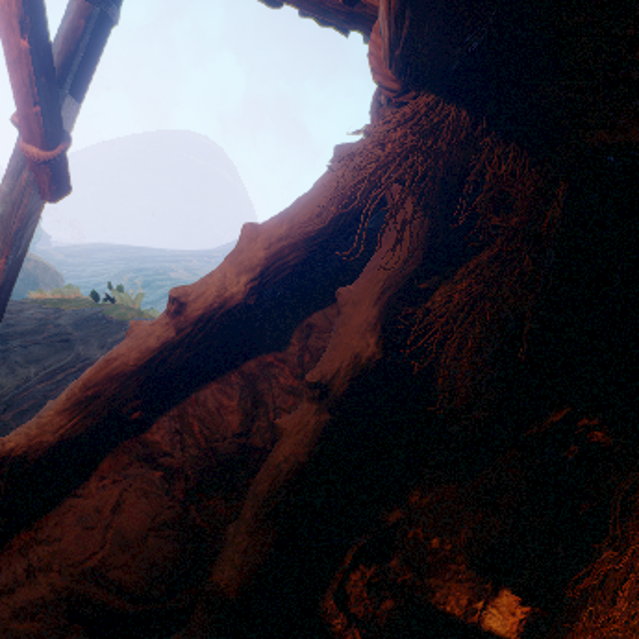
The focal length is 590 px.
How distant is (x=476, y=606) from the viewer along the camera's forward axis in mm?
3544

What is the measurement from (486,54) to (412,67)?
0.37 meters

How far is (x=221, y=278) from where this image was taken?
366 centimetres

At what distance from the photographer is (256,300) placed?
3655 millimetres

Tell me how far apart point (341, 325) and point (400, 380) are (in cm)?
57

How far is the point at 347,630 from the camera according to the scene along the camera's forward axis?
361 cm

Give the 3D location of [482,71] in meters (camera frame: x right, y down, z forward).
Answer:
(0.73, -1.08, 2.95)

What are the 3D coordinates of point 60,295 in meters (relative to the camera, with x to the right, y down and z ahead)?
(-3.53, -0.26, 8.09)

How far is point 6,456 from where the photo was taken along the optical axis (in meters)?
3.48

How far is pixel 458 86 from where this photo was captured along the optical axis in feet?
9.69

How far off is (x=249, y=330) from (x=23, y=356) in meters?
3.72

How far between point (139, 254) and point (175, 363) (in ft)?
267

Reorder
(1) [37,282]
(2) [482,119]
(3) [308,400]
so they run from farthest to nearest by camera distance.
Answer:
1. (1) [37,282]
2. (3) [308,400]
3. (2) [482,119]

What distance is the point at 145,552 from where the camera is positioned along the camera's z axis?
3561 mm

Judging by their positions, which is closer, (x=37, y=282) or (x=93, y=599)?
(x=93, y=599)

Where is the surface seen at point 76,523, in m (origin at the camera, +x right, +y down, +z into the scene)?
(-1.59, 1.34, 3.65)

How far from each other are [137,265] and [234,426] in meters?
71.7

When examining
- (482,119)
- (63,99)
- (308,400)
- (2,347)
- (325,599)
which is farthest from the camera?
(2,347)

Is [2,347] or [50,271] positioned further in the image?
[50,271]

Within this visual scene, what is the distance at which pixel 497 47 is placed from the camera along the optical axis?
291cm

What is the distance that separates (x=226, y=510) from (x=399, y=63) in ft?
8.57

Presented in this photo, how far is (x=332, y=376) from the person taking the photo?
3316 mm

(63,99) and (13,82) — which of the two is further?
(63,99)
